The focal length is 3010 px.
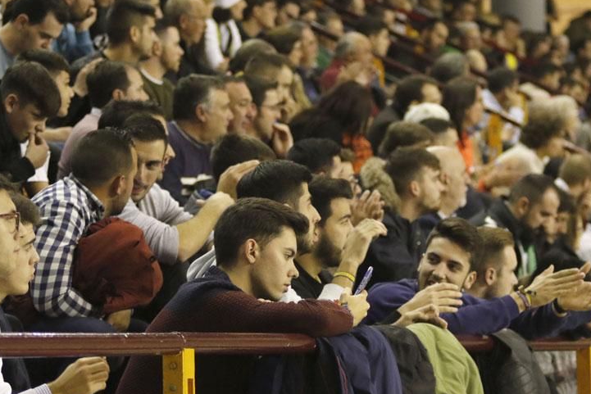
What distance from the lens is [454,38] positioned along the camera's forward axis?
87.4ft

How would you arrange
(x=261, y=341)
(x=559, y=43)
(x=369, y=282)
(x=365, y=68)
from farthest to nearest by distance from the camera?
(x=559, y=43)
(x=365, y=68)
(x=369, y=282)
(x=261, y=341)

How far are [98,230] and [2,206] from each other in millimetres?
2293

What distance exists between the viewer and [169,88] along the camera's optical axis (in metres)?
13.6

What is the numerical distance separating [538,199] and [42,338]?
7290mm

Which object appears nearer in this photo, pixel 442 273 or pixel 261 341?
pixel 261 341

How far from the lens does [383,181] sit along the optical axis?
11.6m

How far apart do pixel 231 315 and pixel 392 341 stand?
80cm

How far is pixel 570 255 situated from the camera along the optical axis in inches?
515

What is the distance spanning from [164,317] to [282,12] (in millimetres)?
13859

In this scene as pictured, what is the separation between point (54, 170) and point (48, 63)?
61cm

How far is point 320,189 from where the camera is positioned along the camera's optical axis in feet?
31.9

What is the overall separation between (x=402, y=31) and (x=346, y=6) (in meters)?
1.85

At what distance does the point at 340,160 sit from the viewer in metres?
11.6

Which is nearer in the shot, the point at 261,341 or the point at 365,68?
the point at 261,341

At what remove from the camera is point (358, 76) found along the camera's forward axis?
1688 centimetres

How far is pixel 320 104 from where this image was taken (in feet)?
46.7

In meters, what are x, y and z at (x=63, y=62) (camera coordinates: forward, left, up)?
(11.18, 0.86, 0.50)

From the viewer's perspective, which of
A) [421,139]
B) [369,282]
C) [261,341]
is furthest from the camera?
[421,139]

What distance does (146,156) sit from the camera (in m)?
10.0

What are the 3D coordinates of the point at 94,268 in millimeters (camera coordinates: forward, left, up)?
(9004, 599, -213)

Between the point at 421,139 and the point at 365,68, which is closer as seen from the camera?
the point at 421,139

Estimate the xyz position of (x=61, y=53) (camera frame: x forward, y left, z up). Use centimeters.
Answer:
(1437, 111, 68)
